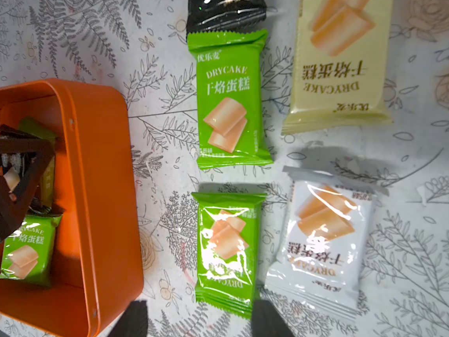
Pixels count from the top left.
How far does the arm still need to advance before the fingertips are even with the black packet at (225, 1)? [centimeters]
12.0 cm
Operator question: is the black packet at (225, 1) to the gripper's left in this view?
No
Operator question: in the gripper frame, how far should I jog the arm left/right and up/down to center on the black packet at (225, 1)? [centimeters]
Right: 1.4 cm; up: 9.9 cm
